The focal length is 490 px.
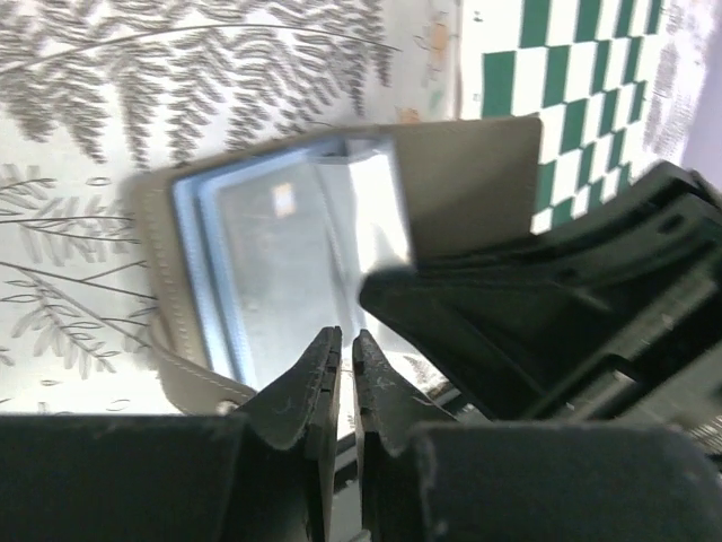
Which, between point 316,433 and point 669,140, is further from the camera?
point 669,140

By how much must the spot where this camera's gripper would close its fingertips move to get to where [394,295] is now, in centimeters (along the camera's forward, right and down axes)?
(3.4, 1.7, -1.1)

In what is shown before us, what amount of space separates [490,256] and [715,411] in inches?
3.41

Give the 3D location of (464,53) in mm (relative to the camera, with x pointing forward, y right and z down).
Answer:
(236, 50, -105)

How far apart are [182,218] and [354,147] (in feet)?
0.217

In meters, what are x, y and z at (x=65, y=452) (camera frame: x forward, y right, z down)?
(0.032, -0.020, 0.012)

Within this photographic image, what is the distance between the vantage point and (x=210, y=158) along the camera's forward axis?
155mm

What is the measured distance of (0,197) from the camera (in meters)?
0.116

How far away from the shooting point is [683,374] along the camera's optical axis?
0.474 ft

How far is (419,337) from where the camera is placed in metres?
0.188

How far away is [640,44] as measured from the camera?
1.355ft

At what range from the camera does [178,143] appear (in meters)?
0.145

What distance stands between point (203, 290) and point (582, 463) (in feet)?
0.466

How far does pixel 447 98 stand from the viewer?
0.238 m

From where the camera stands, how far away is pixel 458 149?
180mm

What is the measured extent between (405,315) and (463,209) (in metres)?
0.046

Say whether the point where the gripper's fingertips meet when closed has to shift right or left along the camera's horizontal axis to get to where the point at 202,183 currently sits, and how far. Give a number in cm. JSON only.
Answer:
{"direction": "left", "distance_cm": 4.3}

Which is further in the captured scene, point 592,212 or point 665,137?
point 665,137

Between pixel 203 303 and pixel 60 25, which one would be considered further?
pixel 203 303

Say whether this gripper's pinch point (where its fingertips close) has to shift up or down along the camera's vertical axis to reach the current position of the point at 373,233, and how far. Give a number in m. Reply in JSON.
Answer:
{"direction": "up", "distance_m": 0.034}

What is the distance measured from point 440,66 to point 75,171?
0.166 metres

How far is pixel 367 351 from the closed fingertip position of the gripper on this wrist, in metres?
0.032

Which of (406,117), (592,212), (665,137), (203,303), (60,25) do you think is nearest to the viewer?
(60,25)

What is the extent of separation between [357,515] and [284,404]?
9.00 inches

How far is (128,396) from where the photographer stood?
0.155 m

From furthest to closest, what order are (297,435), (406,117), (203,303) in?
(406,117) → (203,303) → (297,435)

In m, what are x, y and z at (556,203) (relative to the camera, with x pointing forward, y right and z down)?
(0.372, 0.149, -0.051)
